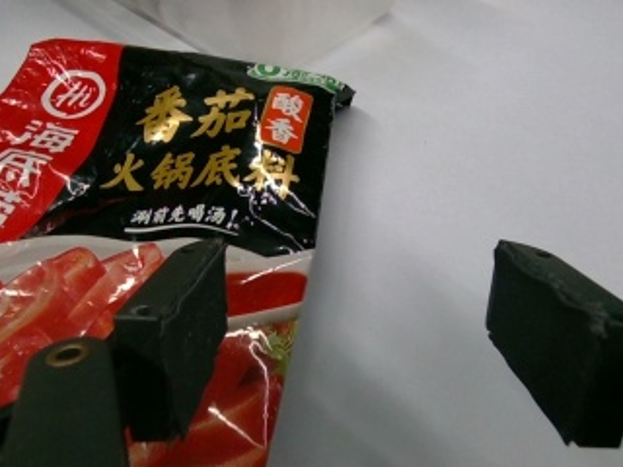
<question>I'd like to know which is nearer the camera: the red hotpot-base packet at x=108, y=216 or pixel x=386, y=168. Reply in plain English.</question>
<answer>Closer: the red hotpot-base packet at x=108, y=216</answer>
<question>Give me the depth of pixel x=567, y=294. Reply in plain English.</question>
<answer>Approximately 7.1 cm.</answer>
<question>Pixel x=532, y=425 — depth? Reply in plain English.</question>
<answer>12.9 cm, roughly.</answer>
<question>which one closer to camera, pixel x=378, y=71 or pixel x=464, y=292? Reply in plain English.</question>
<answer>Pixel x=464, y=292 sits closer.</answer>
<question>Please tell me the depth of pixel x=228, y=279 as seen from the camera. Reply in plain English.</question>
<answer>Close to 12.8 cm.</answer>
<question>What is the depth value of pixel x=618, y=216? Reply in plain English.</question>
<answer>It's about 18.2 cm away.</answer>
